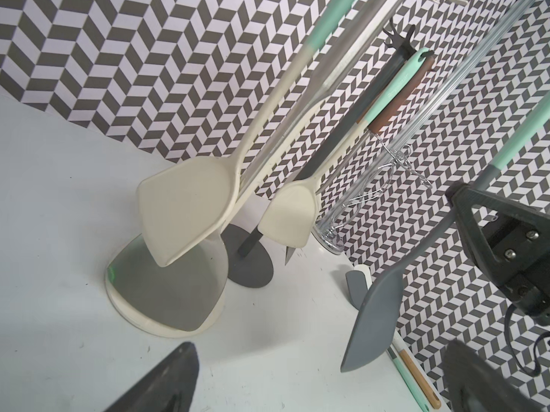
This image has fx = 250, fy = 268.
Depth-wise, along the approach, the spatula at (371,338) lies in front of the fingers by 10.3 cm.
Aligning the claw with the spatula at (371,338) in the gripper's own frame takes 5.9 cm to the right and 13.2 cm down.
